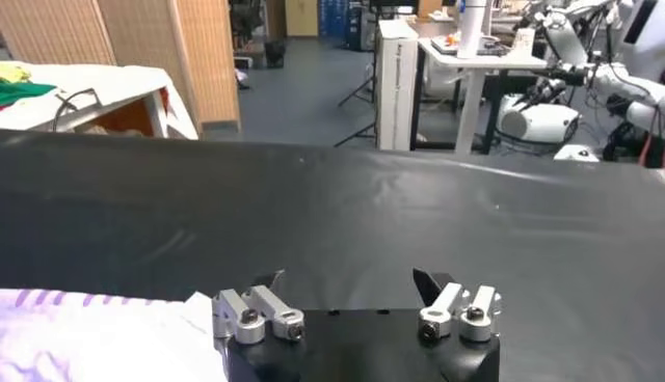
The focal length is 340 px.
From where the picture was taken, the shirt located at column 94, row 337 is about 272 mm away.
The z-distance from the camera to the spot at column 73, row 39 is 1992 mm.
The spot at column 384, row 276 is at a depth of 329 mm.
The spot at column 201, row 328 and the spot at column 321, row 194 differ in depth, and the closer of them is the spot at column 201, row 328.
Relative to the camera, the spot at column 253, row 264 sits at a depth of 345 mm.
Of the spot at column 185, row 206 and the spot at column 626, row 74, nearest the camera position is the spot at column 185, row 206.
